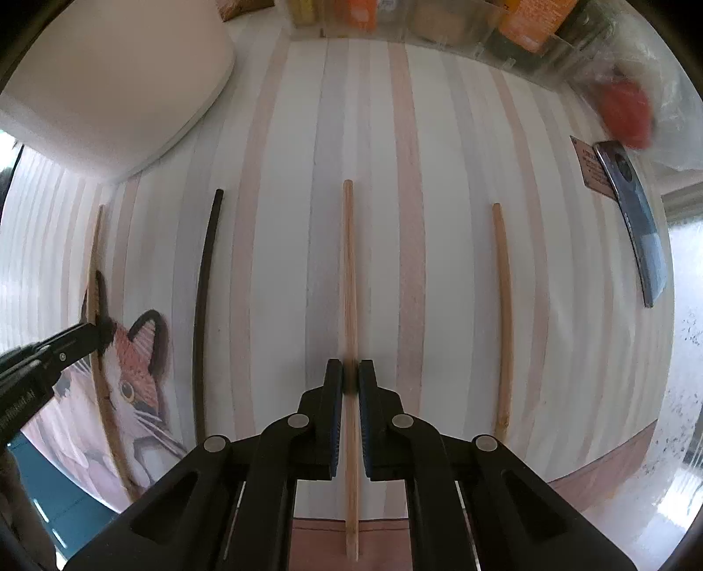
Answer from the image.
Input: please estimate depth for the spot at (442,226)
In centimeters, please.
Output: 13.3
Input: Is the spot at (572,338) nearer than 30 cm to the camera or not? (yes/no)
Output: Yes.
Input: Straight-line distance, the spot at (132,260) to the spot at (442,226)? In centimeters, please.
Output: 19.3
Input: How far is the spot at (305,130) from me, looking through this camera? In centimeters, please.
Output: 13.4
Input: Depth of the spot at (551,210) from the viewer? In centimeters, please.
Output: 13.3
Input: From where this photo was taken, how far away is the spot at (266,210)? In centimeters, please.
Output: 13.4
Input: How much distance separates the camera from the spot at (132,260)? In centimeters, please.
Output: 13.5
